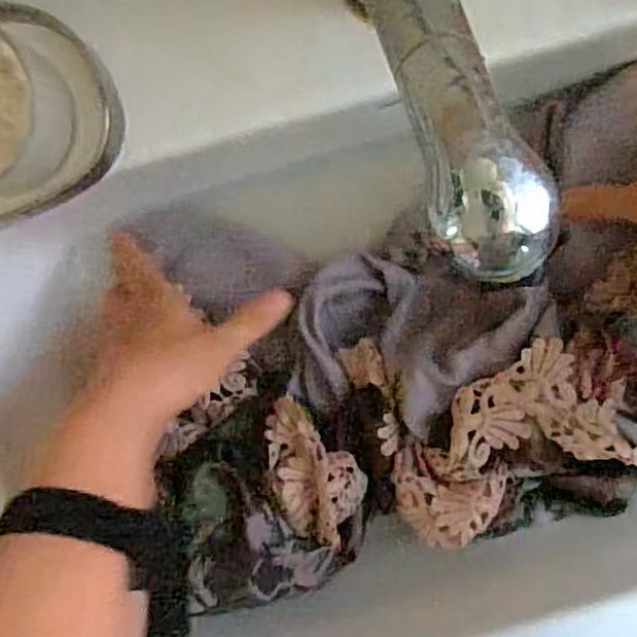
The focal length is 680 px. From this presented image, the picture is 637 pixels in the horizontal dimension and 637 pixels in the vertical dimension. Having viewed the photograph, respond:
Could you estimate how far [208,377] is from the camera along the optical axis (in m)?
0.395

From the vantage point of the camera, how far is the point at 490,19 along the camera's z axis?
0.348 m

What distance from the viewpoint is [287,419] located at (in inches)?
16.94

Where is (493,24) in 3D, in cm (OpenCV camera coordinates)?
(9.6, -15.7, 34.8)

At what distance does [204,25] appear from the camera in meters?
0.375

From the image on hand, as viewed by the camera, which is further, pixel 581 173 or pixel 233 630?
pixel 233 630

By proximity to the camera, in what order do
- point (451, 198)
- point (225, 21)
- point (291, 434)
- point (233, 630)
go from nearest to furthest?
point (451, 198) < point (225, 21) < point (291, 434) < point (233, 630)

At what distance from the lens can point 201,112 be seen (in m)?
0.393

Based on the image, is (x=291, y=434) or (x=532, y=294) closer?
(x=532, y=294)

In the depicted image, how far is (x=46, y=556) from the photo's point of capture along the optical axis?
0.290 m

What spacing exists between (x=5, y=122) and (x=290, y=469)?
0.775 feet

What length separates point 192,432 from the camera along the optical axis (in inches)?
18.37

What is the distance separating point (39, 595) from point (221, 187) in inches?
10.96

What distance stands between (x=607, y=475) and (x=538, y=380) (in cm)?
9.5

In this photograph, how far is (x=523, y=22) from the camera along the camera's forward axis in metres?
0.347

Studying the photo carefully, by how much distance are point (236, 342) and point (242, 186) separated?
0.123 metres

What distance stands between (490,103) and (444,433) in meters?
0.221

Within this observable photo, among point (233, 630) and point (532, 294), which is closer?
point (532, 294)

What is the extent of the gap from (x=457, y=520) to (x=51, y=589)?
225 millimetres

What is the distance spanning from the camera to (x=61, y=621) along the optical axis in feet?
0.910

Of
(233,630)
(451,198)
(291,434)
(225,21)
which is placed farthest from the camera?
(233,630)

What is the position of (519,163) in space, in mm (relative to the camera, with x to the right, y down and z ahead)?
(73, -56, 232)

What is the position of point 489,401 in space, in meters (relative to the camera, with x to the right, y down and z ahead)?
(0.104, 0.049, 0.387)
